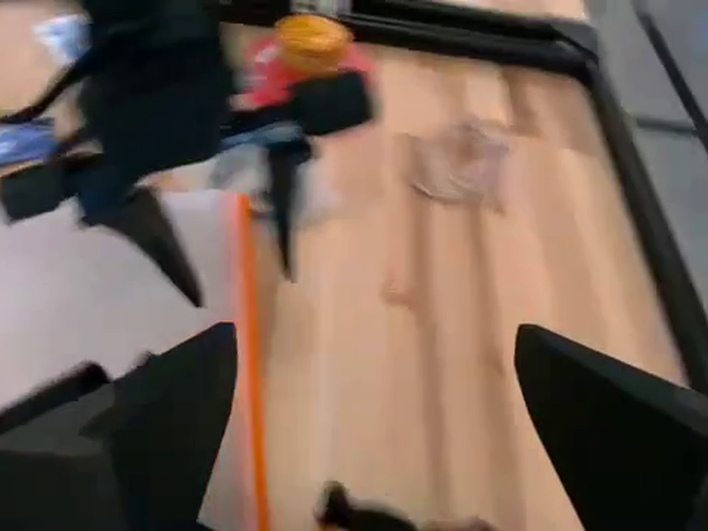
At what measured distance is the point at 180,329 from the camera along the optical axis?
0.318m

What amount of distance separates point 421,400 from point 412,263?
0.109 m

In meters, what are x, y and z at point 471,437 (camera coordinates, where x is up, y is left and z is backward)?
(-0.112, -0.076, -0.313)

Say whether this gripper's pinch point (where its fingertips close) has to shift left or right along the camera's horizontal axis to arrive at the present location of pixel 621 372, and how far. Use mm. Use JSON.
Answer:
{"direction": "right", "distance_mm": 38}

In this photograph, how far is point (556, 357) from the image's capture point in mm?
91

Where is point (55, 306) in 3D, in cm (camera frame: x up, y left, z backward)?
(-2.7, 20.2, -31.2)

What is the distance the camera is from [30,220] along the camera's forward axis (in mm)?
342

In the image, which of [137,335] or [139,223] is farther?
[137,335]

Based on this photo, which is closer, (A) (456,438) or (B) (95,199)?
(B) (95,199)

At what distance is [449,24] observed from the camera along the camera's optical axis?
1.799 ft

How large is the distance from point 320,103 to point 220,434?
17.2cm

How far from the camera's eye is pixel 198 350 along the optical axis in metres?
0.086

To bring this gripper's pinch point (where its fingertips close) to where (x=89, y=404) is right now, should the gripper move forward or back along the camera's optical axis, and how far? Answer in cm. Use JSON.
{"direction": "back", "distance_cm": 4.5}

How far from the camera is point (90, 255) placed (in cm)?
33.6

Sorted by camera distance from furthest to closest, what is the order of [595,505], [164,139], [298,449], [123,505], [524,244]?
[524,244]
[298,449]
[164,139]
[595,505]
[123,505]

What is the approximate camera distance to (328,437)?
297 millimetres

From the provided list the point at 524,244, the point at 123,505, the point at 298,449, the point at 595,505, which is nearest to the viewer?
the point at 123,505

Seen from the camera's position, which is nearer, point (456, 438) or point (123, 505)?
point (123, 505)

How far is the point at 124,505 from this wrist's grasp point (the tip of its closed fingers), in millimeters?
63

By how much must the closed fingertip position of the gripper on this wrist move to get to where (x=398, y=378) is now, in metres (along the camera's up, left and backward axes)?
(-0.058, -0.024, -0.217)

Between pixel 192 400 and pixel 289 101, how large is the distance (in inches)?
7.35

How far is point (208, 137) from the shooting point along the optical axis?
8.51 inches

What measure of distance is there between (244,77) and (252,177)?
0.129m

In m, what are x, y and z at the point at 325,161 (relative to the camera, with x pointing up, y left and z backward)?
(0.092, 0.026, -0.421)

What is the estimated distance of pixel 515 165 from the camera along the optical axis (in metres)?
0.456

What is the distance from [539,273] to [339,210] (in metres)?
0.170

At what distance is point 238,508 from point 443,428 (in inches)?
5.35
